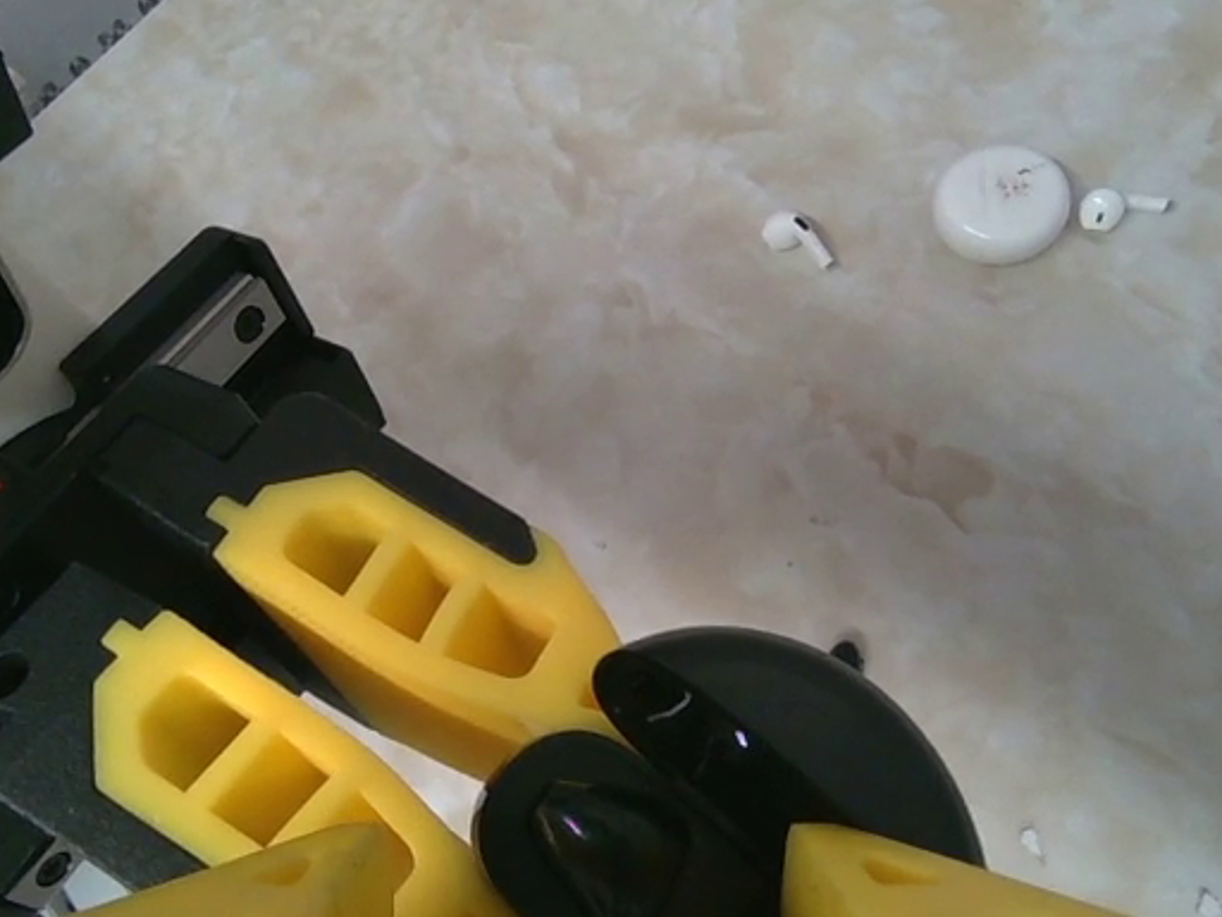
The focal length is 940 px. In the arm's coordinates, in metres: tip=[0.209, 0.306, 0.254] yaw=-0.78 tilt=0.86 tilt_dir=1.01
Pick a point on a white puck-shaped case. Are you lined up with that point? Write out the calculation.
White puck-shaped case: pixel (1006, 201)
Going straight down, the gripper lands at: (591, 871)
Gap right in the image ≈ 0.112 m
Gap up in the image ≈ 0.240 m
Image right, in the arm's axes = (cos(yaw), sin(yaw)) = (cos(-0.78), sin(-0.78)) = (0.711, -0.703)
Image up, in the arm's axes = (-sin(yaw), cos(yaw)) = (0.703, 0.711)
Move = gap right × image right + gap up × image up = 0.112 × (0.711, -0.703) + 0.240 × (0.703, 0.711) = (0.248, 0.092) m
Goal = tip + move = (0.209, 0.306) + (0.248, 0.092) = (0.457, 0.398) m
Length of the move = √(0.248² + 0.092²) = 0.265 m
Lined up (within 0.02 m)? 0.265 ≥ 0.02, so no
